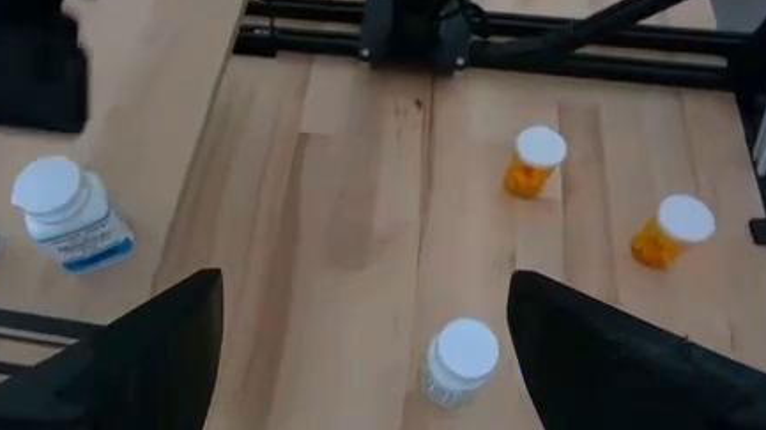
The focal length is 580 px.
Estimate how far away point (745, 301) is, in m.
0.521
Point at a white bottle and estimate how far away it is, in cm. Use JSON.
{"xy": [464, 353], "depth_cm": 41.1}
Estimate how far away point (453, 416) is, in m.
0.480
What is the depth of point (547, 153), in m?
0.529
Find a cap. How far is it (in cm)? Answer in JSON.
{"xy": [687, 223], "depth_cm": 48.8}
